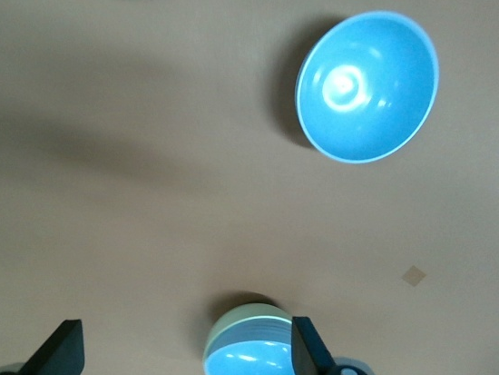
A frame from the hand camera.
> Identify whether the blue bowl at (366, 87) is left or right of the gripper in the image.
right
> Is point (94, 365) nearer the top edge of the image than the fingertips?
no
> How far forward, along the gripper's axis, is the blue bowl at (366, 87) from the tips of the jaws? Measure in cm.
21.2 centimeters
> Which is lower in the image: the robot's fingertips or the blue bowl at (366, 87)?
the robot's fingertips
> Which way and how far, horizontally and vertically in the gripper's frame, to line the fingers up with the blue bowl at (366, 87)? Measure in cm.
17.1 centimeters right, 15.2 centimeters up
